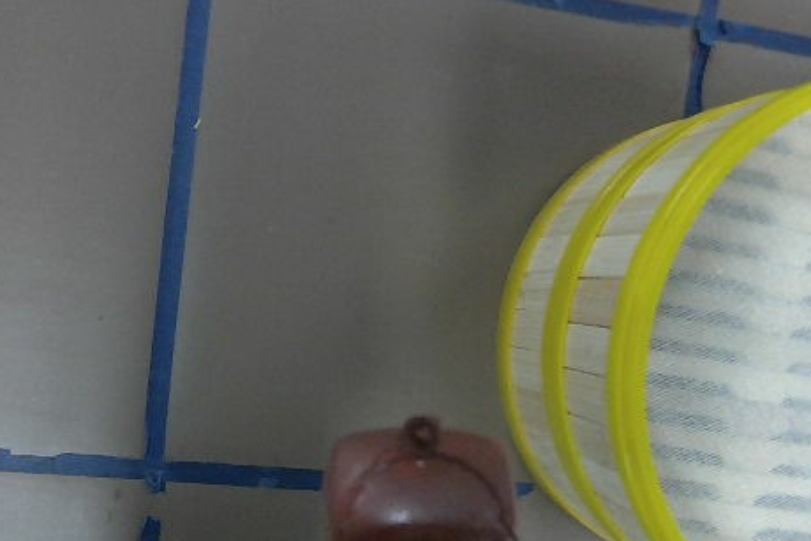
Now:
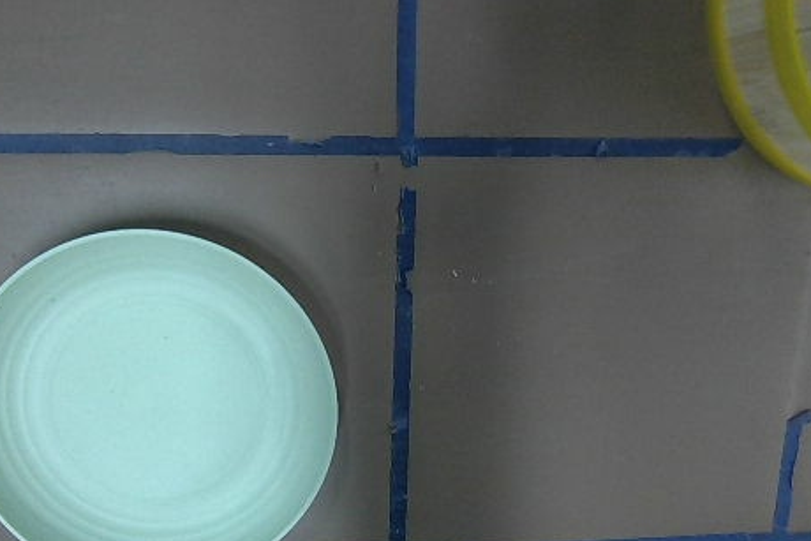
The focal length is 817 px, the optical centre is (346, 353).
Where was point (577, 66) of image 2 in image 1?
[354, 396]
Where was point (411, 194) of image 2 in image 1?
[155, 525]
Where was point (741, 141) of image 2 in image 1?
[533, 486]
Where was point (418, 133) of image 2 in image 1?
[169, 456]
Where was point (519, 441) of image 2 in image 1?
out of view
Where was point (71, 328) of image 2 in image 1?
out of view
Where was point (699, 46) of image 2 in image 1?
[487, 386]
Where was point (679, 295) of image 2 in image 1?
out of view
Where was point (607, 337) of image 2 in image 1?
out of view
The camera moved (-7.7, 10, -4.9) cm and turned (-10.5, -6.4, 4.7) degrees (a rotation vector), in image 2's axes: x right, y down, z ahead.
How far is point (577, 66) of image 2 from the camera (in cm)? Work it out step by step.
Same point in image 1: (354, 396)
Lens distortion: small
With the camera's turn undone = (354, 396) rotated by (10.5, 6.4, -4.7) degrees = (444, 241)
Disparity in y = 241 - 66 = 175 px
Pixels from centre = 241 - 353 = -112 px
Depth = (focal length · move down - pixels from centre · move ahead) / disparity = (817 · 10 - (-112) · (-4.9)) / 175 = (8170 - 548.8) / 175 = 7621.2 / 175 = 43.5 cm
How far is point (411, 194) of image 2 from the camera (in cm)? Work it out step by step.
Same point in image 1: (155, 525)
Lens distortion: small
With the camera's turn undone = (155, 525) rotated by (10.5, 6.4, -4.7) degrees = (260, 382)
Disparity in y = 382 - 194 = 188 px
Pixels from centre = 382 - 353 = 29 px
Depth = (focal length · move down - pixels from centre · move ahead) / disparity = (817 · 10 - 29 · (-4.9)) / 188 = (8170 - (-142.1)) / 188 = 8312.1 / 188 = 44.2 cm
